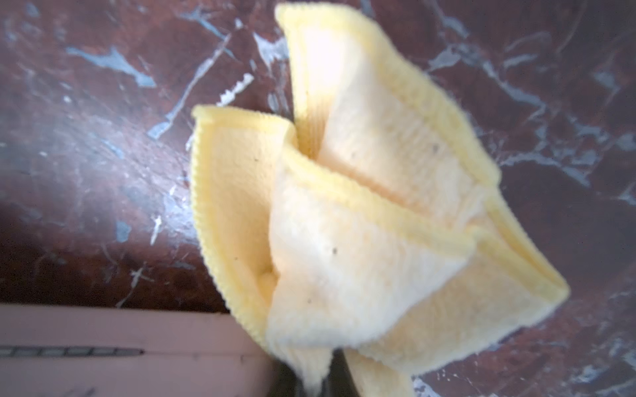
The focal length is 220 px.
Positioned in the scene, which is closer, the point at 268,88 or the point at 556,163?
the point at 268,88

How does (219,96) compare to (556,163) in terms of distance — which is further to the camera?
(556,163)

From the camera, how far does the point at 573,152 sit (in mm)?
97

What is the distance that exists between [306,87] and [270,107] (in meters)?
0.01

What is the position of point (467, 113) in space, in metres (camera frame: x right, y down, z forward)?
(0.059, -0.030, 0.084)

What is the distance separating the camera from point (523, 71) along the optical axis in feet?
0.27

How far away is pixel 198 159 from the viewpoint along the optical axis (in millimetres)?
75

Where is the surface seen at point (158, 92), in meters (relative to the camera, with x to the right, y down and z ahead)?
(-0.047, -0.031, 0.069)

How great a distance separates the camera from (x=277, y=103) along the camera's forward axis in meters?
0.07

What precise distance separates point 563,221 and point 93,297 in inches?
8.68

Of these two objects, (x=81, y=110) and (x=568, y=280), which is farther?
(x=568, y=280)

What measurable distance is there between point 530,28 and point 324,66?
0.07 meters

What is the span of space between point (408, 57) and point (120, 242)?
12.2 centimetres

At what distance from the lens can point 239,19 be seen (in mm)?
65

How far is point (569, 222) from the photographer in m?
0.11

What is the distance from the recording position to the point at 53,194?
3.01 inches

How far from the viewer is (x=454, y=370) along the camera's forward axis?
152mm
